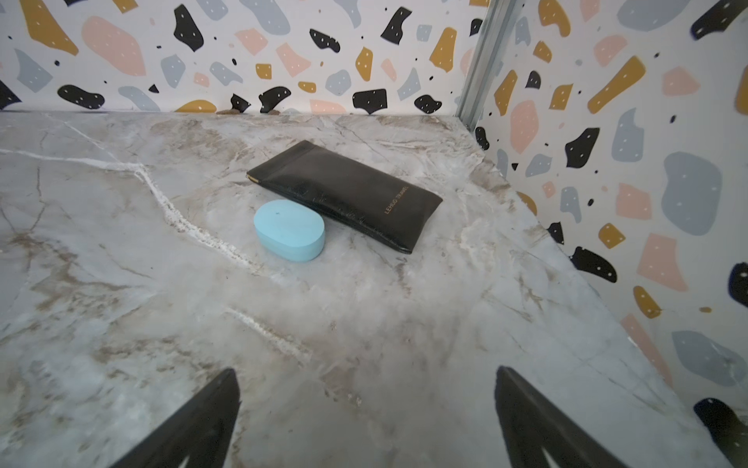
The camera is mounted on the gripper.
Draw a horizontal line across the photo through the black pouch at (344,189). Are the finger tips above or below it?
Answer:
below
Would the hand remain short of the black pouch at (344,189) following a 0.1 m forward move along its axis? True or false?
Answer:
true
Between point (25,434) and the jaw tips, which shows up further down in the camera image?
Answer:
point (25,434)
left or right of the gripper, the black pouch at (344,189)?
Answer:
left
